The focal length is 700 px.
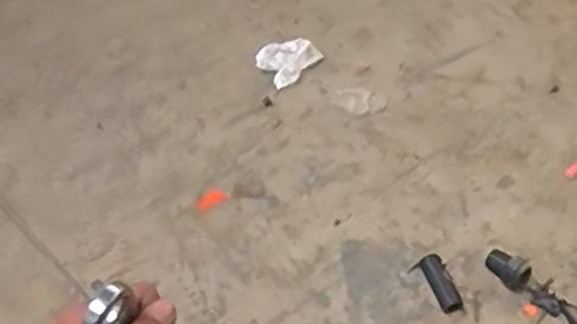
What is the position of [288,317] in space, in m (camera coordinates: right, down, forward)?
(0.001, 0.246, 1.102)

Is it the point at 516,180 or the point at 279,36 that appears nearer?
the point at 516,180

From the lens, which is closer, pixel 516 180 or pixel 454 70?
pixel 516 180

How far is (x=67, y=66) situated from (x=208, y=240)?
528mm

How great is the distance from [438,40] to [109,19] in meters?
0.712

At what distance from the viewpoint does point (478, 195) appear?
4.098 ft

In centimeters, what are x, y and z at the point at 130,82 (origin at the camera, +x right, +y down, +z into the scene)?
(-31.4, -15.9, 146.3)

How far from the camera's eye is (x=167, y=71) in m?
1.470

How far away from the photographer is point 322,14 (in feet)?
5.313

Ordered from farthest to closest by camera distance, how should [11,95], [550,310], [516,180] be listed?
[11,95]
[516,180]
[550,310]

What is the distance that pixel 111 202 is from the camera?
125.3cm

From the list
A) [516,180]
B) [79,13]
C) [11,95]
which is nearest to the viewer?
[516,180]

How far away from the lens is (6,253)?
1.174 metres

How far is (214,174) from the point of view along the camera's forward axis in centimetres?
129.5

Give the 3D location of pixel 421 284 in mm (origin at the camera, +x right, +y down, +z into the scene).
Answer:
(219, 202, 1126)

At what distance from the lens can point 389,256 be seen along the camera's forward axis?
3.845 ft

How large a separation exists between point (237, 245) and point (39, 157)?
0.407 metres

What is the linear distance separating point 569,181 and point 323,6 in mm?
703

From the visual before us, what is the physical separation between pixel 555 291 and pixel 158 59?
904 mm

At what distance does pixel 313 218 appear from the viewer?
4.024 ft

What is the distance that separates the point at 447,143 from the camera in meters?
1.342

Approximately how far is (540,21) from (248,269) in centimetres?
91.0

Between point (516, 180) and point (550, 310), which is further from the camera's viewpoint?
point (516, 180)
